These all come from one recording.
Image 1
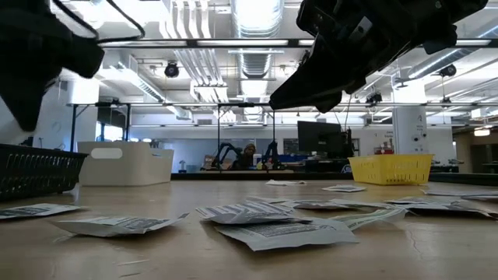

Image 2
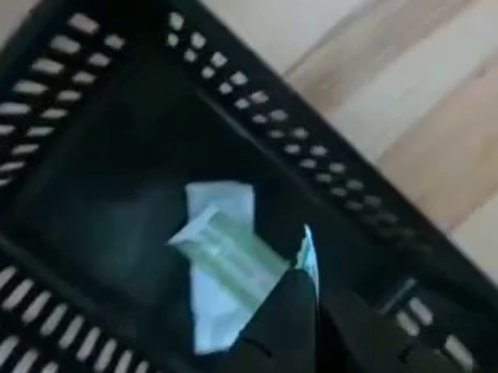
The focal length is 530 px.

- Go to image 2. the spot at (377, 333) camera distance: 8 cm
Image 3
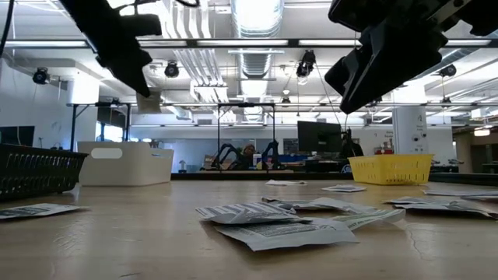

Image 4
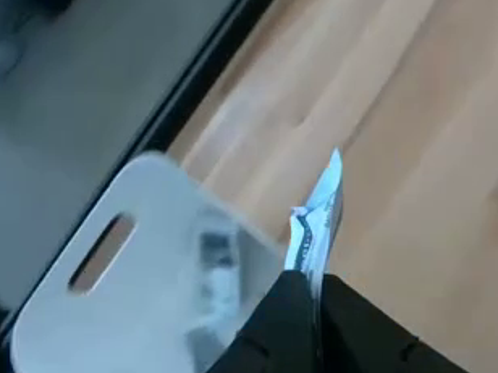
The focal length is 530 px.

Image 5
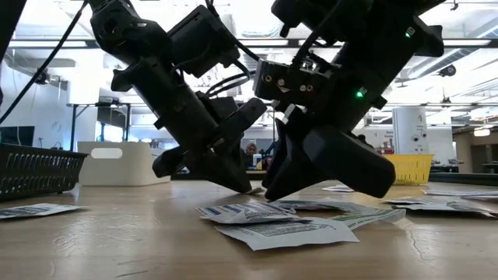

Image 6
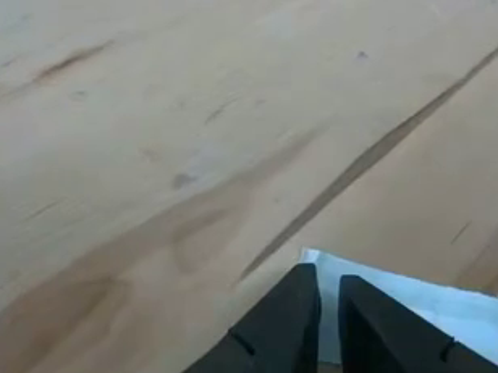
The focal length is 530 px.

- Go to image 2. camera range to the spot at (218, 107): 17 cm
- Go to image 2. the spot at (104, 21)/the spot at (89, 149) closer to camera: the spot at (104, 21)
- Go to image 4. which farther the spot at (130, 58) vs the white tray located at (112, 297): the spot at (130, 58)
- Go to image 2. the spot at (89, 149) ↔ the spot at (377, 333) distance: 12 cm
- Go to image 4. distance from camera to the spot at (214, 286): 31 cm
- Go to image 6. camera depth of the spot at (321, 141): 12 cm
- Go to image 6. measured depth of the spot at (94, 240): 10 cm
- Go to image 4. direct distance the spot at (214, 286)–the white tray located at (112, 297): 6 cm
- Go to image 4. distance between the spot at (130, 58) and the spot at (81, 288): 171 cm
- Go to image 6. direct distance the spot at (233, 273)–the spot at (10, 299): 4 cm
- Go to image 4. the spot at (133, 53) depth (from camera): 190 cm
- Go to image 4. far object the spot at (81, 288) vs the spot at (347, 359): the spot at (81, 288)
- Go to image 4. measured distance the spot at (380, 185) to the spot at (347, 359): 22 cm
